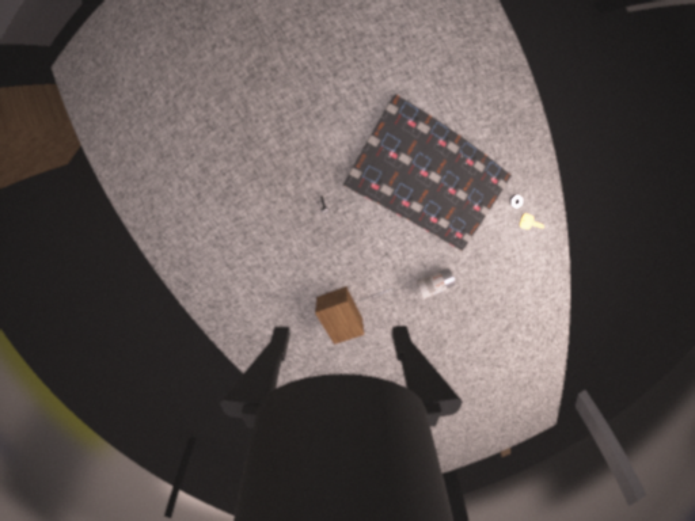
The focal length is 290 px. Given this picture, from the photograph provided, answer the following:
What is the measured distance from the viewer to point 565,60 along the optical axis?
2.807 ft

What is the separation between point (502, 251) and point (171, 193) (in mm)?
589

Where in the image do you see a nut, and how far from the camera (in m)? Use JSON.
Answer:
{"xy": [512, 201], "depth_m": 0.424}

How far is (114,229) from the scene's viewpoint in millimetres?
1192

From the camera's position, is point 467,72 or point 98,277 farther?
point 98,277

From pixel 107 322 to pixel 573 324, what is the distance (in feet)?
10.57

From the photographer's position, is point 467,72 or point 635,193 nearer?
point 467,72

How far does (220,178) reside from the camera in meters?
0.41

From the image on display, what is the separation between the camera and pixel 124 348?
157.6 cm

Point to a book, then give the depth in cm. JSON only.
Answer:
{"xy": [426, 174], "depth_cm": 40.5}

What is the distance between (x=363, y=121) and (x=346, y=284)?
0.27 metres

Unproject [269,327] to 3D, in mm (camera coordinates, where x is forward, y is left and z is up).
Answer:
(538, 152, -130)

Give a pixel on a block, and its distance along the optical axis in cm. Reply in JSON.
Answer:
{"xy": [340, 315], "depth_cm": 46.8}

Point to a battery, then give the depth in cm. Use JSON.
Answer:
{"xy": [436, 282], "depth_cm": 46.6}

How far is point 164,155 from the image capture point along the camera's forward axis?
1.264ft

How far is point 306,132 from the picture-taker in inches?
15.14

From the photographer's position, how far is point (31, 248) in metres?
1.21

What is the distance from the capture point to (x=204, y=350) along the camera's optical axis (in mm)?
1554

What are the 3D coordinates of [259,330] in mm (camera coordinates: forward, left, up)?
(542, 172, -138)

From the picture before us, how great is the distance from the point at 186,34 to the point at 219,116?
6.19 inches

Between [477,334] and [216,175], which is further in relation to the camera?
[477,334]

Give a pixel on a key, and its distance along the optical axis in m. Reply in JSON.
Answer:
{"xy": [528, 221], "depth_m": 0.446}
